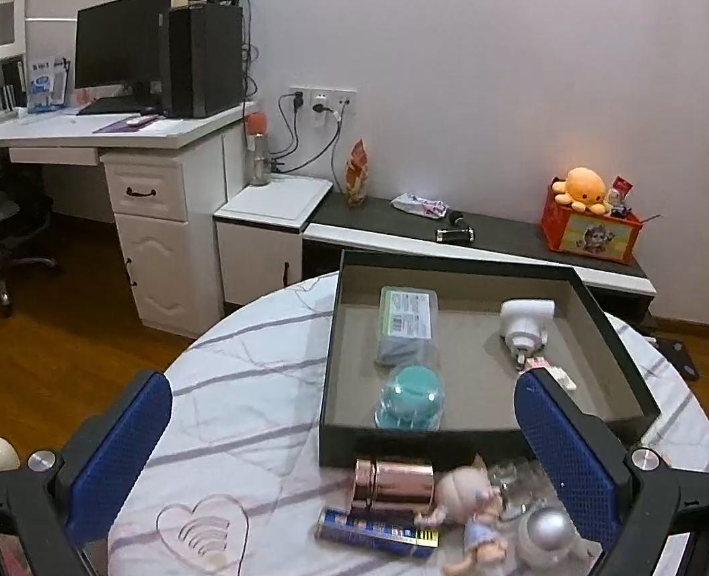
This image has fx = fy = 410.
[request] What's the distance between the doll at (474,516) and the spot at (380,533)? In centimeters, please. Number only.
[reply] 6.1
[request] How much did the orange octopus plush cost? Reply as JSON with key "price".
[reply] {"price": "can't tell from the photo"}
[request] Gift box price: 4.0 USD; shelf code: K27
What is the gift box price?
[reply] 4.0 USD
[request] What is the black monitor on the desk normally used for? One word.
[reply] Viewing
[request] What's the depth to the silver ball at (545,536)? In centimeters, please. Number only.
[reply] 21.1
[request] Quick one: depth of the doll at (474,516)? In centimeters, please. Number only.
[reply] 23.2
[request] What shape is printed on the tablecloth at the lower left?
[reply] A heart
